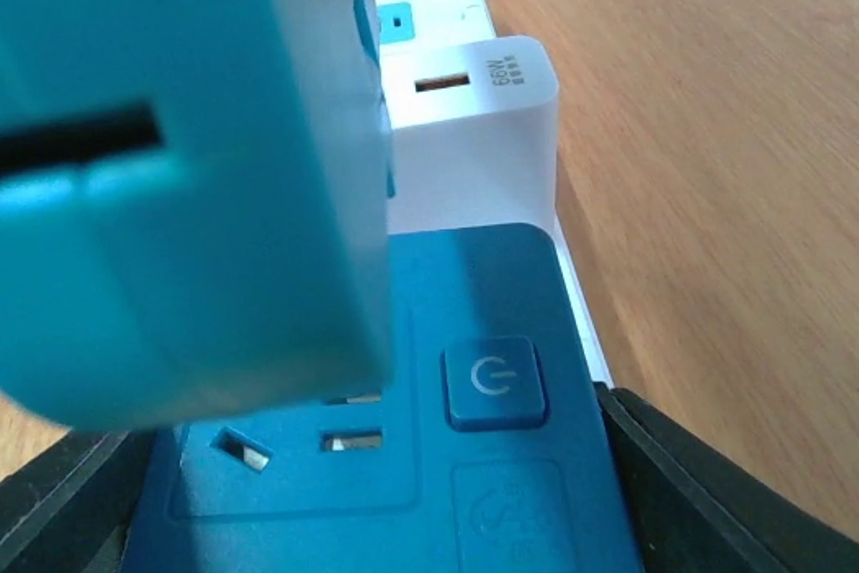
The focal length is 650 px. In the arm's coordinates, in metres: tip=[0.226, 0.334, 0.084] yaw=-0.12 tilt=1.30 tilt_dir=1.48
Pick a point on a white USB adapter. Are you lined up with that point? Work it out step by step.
White USB adapter: at (470, 121)
Spot straight below the gripper: (379, 426)
Error right in the picture ≈ 0.021 m
Error up in the picture ≈ 0.067 m
Picture right, in the arm's axes = (cos(yaw), sin(yaw)) = (cos(-0.12), sin(-0.12)) = (0.993, -0.120)
Picture up, in the arm's axes = (-sin(yaw), cos(yaw)) = (0.120, 0.993)
Move = error right × picture right + error up × picture up = 0.021 × (0.993, -0.120) + 0.067 × (0.120, 0.993) = (0.029, 0.064) m
New position = tip + move = (0.226, 0.334) + (0.029, 0.064) = (0.255, 0.398) m
Length of the move = √(0.029² + 0.064²) = 0.070 m
Lined up (within 0.02 m)? 0.070 ≥ 0.02, so no
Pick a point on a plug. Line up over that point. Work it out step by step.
Plug: at (134, 105)
Spot straight below the gripper: (379, 426)
Error right in the picture ≈ -0.007 m
Error up in the picture ≈ -0.015 m (measured in the arm's xy plane; from this camera angle, the point appears above the landing spot)
Picture right, in the arm's axes = (cos(yaw), sin(yaw)) = (cos(-0.12), sin(-0.12)) = (0.993, -0.120)
Picture up, in the arm's axes = (-sin(yaw), cos(yaw)) = (0.120, 0.993)
Move = error right × picture right + error up × picture up = -0.007 × (0.993, -0.120) + (-0.015) × (0.120, 0.993) = (-0.009, -0.014) m
New position = tip + move = (0.226, 0.334) + (-0.009, -0.014) = (0.217, 0.320) m
Length of the move = √((-0.009)² + (-0.014)²) = 0.017 m
Lined up already (within 0.02 m)? 0.017 < 0.02, so yes
